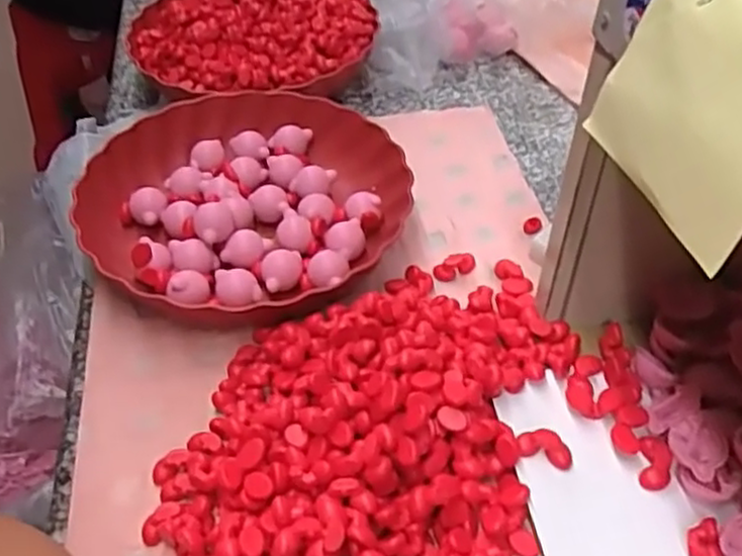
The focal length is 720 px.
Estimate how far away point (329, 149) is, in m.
0.543
